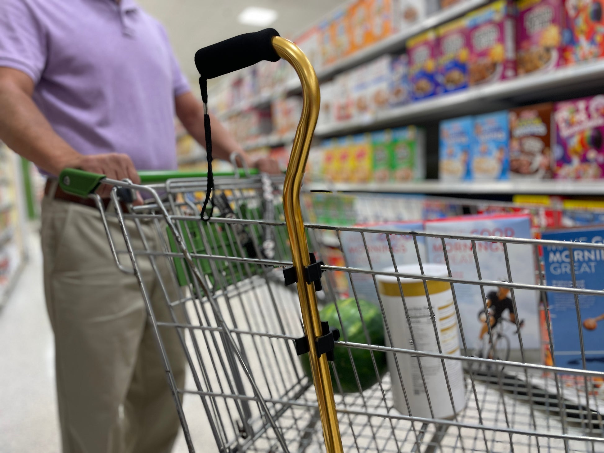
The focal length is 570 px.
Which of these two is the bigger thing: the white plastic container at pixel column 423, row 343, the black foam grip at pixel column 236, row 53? the white plastic container
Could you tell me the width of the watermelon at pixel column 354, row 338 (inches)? 6.6 inches
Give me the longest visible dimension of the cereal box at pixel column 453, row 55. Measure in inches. 9.7 inches
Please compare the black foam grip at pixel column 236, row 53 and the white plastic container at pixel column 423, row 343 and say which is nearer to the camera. the black foam grip
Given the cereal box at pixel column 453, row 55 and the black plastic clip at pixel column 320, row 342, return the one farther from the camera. the cereal box
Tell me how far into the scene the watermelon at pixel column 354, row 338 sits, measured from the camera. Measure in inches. 40.8 inches
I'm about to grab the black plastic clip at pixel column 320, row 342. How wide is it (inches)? 2.2 inches
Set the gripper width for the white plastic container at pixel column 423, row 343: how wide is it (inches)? 4.7 inches
